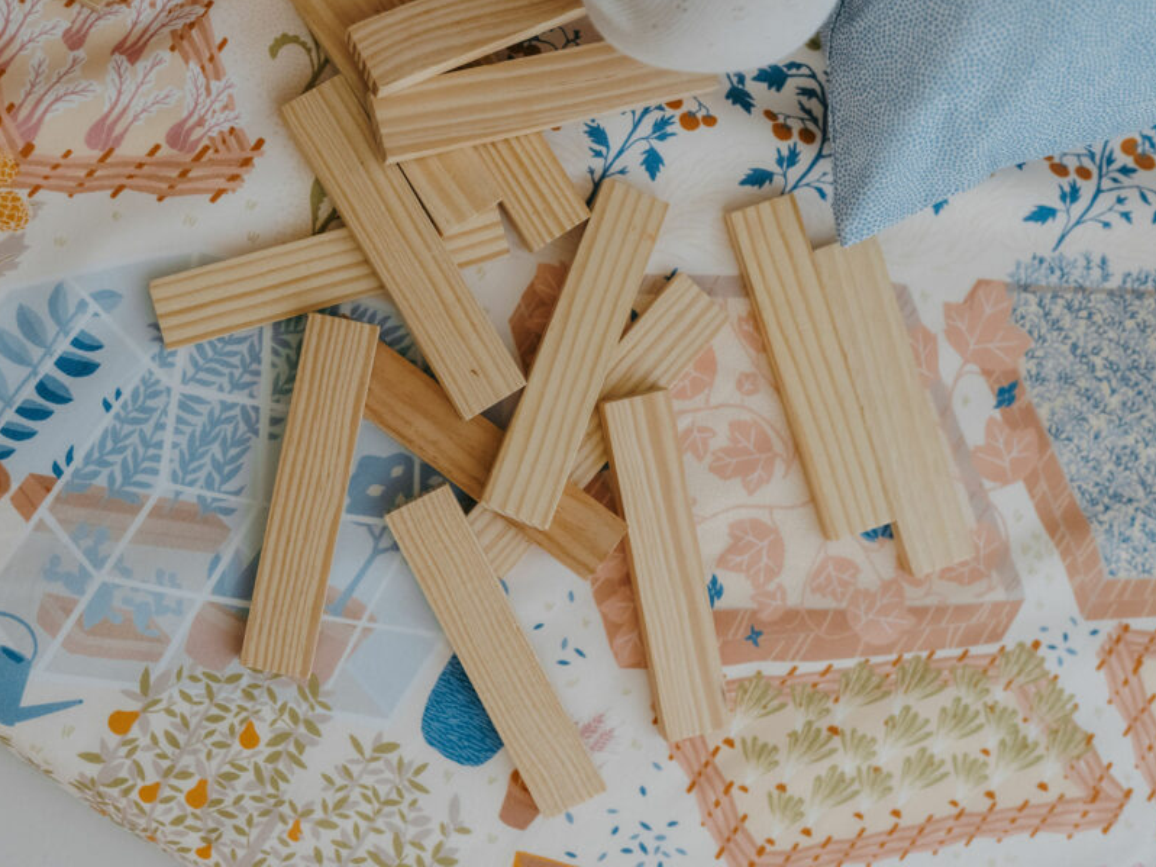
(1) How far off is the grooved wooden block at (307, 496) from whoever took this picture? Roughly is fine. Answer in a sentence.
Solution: The grooved wooden block at (307, 496) appears at a camera distance of 46 cm.
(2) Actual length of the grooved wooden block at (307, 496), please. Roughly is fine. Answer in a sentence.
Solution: The true length of the grooved wooden block at (307, 496), not its pixel size, is 12 cm.
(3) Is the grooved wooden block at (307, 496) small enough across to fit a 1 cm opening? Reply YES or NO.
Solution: NO.
